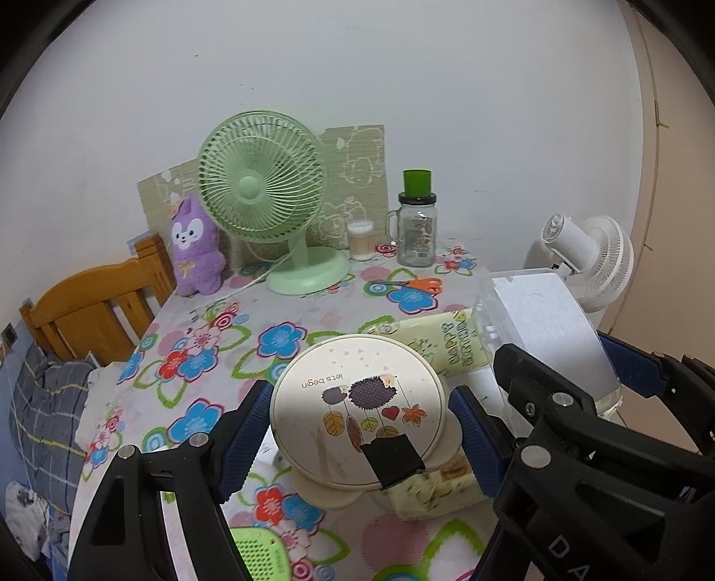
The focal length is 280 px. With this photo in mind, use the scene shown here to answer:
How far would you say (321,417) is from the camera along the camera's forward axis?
10.3 centimetres

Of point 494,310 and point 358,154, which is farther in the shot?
point 358,154

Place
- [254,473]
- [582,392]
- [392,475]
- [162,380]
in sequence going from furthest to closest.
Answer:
[162,380]
[254,473]
[392,475]
[582,392]

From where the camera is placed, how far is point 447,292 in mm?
452

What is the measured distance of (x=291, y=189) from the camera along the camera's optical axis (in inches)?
13.58

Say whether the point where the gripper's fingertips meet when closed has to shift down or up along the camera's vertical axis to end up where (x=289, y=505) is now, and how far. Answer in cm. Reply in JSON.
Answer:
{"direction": "down", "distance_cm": 14.2}

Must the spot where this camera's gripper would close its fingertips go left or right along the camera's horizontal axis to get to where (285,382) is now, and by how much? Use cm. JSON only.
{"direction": "left", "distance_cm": 3.3}

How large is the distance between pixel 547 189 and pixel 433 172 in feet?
1.236

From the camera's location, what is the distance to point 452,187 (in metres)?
0.585

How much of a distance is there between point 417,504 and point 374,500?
0.102 m

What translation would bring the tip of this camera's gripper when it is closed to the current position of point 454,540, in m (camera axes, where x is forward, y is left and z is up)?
(0.030, -0.079, -0.156)

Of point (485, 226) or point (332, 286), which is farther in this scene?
point (485, 226)

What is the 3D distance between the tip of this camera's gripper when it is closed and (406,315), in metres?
0.291

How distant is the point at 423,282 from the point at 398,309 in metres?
0.092

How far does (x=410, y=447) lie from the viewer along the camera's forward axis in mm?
93

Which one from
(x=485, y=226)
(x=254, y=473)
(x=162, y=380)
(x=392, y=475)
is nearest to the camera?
(x=392, y=475)

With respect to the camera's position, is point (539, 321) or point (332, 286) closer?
point (539, 321)

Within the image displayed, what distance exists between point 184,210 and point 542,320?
2.087ft

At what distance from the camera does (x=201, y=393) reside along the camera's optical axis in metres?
0.314

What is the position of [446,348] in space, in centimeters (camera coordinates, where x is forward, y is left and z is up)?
(26.2, -8.5, -3.6)

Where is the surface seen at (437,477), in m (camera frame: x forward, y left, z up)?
(0.189, -0.062, -0.134)

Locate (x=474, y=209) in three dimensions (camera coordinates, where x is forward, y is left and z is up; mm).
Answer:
(624, -290, 261)

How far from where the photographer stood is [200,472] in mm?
57

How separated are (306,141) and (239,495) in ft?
1.389

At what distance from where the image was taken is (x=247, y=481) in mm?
219

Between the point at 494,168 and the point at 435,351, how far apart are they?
565mm

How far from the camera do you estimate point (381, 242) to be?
0.643 meters
